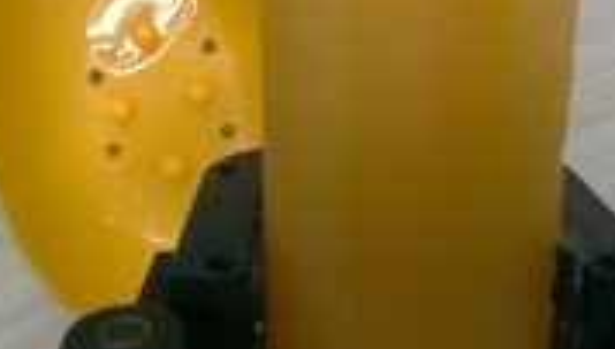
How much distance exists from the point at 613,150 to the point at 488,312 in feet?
0.609

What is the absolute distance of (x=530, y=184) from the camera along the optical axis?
2.91 inches

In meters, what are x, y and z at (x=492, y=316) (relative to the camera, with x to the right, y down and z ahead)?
(0.019, 0.014, 0.076)

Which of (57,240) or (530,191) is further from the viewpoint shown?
(57,240)

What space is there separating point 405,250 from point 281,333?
1.7 cm

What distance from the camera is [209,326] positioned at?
75 millimetres

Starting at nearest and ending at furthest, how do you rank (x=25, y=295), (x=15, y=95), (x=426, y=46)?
(x=426, y=46)
(x=15, y=95)
(x=25, y=295)

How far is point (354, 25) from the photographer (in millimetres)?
67

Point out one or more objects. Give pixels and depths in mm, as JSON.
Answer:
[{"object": "yellow bowl", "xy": [91, 88], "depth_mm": 206}]

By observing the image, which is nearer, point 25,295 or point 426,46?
point 426,46

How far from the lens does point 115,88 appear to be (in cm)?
20.8

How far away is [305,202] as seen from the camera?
0.243 feet

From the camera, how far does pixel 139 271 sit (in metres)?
0.203

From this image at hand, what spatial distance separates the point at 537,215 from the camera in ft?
0.247

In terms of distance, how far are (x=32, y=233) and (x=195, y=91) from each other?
0.058m

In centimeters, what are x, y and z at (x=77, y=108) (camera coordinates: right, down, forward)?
(-6.2, -1.8, 20.4)

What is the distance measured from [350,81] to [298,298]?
0.077 ft

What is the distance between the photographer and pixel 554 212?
7.7cm
